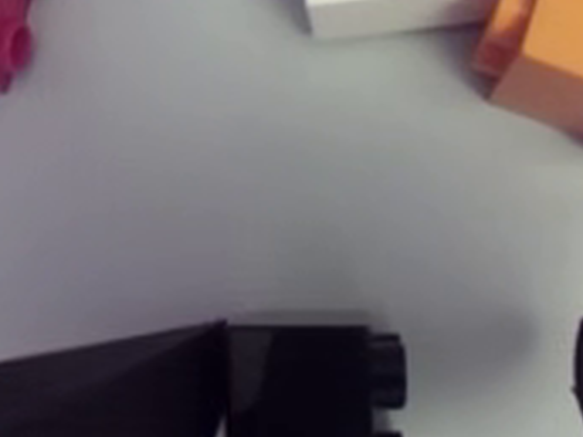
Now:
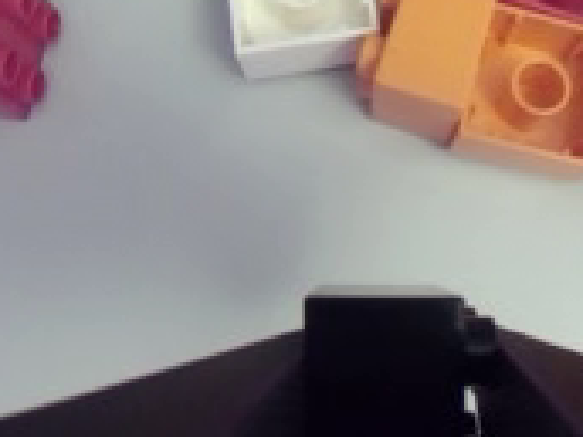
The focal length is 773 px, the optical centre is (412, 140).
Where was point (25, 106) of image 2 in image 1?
[4, 76]
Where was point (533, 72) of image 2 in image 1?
out of view
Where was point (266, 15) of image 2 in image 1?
out of view
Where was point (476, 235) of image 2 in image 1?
out of view
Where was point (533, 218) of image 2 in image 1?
out of view
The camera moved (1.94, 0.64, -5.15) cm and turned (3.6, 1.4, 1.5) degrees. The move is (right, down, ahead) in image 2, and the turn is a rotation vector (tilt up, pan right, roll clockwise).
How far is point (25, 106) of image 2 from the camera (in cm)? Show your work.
In image 1: (4, 76)
Lens distortion: too large to triangulate
Estimated depth ≈ 17.2 cm
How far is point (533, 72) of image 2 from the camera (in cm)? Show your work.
In image 1: out of view, so can't triangulate
Estimated depth ≈ 17.0 cm
